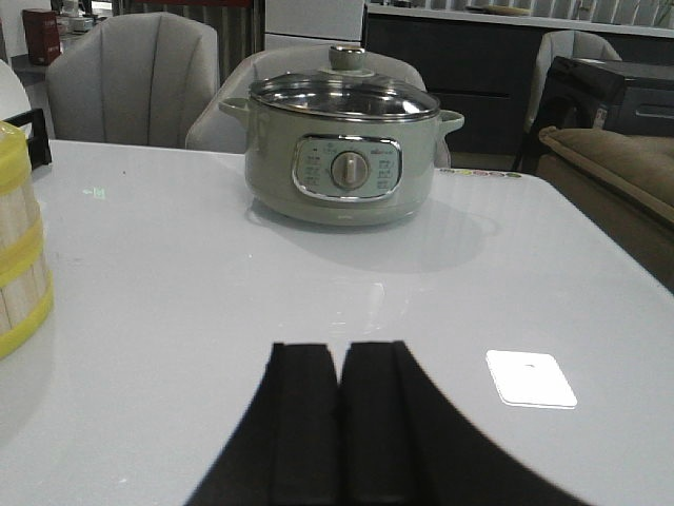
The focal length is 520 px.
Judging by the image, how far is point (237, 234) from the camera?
1.935 feet

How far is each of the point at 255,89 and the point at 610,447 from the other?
50.8cm

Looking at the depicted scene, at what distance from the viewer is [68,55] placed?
1.403 meters

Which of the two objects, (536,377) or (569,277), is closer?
(536,377)

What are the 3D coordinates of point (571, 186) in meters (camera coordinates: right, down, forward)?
(0.675, -0.156, 1.483)

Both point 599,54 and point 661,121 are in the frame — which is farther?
point 599,54

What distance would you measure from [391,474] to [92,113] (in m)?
1.590

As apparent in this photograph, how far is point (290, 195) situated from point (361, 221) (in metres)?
0.087

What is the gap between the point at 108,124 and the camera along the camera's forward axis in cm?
149.7

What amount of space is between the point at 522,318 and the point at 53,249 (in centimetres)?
46.3

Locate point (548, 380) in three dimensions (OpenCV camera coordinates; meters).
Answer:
(0.164, 0.106, 0.400)

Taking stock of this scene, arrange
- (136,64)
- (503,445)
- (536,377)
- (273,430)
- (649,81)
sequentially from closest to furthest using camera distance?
1. (273,430)
2. (503,445)
3. (536,377)
4. (136,64)
5. (649,81)

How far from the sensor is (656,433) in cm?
35.9

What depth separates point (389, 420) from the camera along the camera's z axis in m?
0.093

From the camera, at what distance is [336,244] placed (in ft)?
1.923

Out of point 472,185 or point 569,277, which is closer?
point 569,277

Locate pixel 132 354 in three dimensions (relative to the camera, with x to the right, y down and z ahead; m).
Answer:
(-0.151, 0.085, 0.390)

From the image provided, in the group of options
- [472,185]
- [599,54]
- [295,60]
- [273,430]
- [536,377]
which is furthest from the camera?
[599,54]

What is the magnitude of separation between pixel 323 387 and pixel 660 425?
1.200 feet

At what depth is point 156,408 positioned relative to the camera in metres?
0.343

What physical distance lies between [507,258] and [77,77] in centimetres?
130.2

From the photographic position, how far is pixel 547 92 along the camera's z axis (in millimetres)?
2146

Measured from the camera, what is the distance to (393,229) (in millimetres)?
636
